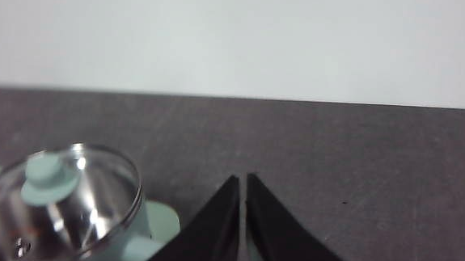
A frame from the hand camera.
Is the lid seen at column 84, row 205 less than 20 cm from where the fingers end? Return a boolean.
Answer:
false
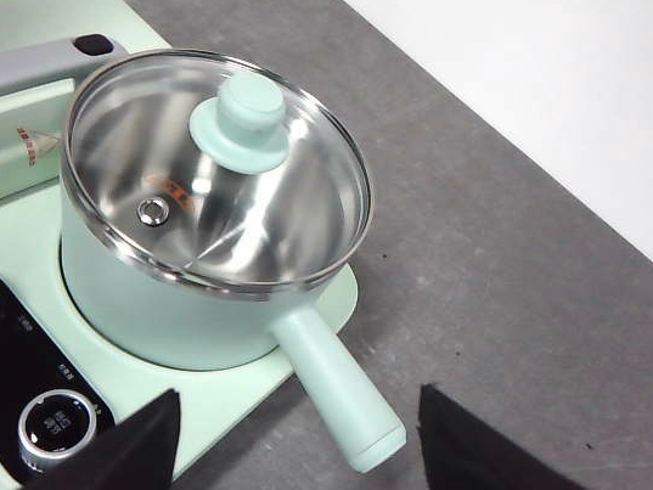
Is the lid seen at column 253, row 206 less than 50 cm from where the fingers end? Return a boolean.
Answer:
true
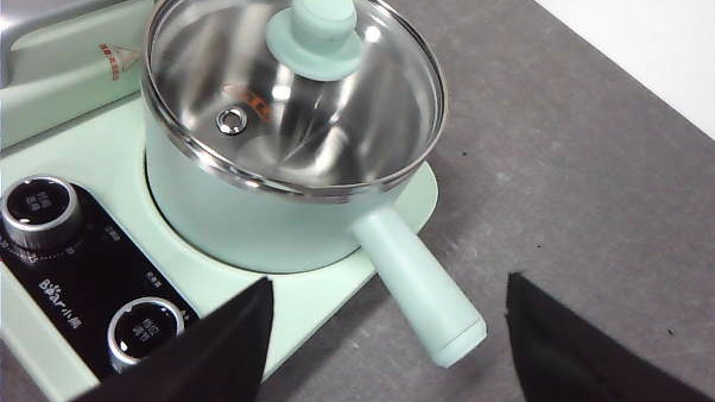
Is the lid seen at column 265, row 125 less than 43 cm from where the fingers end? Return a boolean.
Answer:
true
